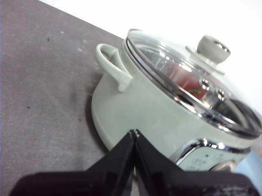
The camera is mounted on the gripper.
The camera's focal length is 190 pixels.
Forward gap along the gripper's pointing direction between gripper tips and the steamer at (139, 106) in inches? Around 3.2 inches
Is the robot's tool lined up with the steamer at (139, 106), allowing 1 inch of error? Yep
